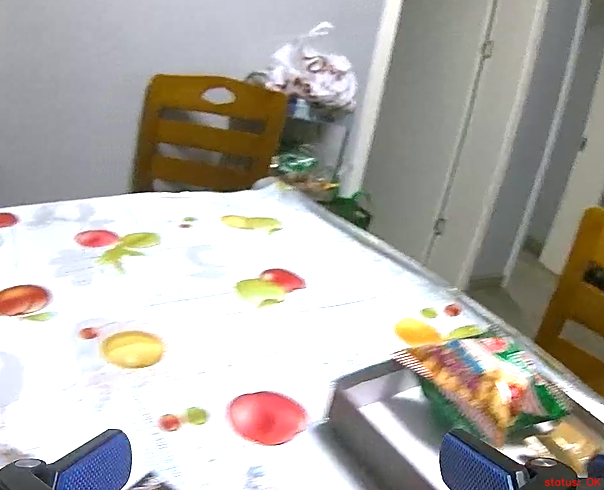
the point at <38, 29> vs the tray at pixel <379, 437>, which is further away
point at <38, 29>

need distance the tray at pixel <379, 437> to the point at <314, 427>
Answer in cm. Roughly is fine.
6

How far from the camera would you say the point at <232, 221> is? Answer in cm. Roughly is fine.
68

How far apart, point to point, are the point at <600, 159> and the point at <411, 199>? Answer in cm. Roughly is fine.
158

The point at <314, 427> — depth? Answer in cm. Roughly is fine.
34

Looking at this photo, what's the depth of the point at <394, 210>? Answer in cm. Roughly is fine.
297

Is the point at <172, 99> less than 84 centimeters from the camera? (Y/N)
N

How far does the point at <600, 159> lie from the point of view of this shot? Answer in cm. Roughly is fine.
302

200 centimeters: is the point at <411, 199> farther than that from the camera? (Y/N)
Y

